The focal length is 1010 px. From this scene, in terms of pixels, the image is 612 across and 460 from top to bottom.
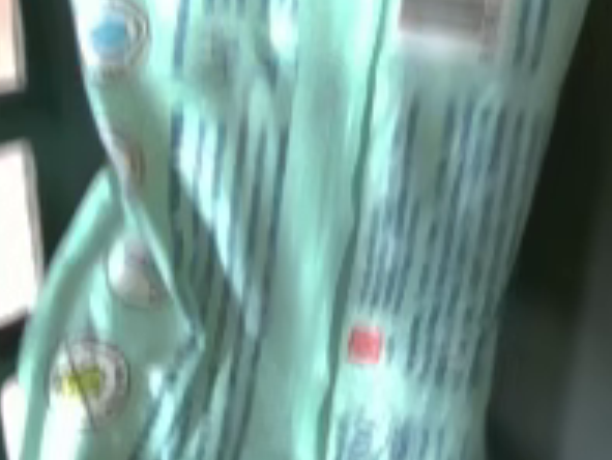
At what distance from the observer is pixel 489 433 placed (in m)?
0.168

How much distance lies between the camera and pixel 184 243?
0.486 ft

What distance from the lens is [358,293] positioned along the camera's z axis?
0.143 m

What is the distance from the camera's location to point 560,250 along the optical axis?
15.8 centimetres

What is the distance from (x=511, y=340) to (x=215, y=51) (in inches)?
2.61

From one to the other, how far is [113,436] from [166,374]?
12 mm

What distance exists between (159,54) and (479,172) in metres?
0.048

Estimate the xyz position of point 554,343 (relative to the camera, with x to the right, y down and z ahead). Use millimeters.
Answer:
(40, 18, 162)

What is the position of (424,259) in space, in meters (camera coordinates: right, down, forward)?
(0.017, 0.004, 0.141)

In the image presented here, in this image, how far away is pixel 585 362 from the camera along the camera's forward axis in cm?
16.1

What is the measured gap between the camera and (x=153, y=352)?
15.2cm

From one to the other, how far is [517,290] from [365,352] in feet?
0.103

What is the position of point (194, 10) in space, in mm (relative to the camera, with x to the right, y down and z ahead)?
(-15, -30, 141)

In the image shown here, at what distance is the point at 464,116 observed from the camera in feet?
0.446

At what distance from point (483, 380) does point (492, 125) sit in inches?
1.49

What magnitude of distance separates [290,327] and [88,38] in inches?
1.95

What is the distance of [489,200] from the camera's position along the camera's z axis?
139mm

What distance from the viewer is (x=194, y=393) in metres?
0.151
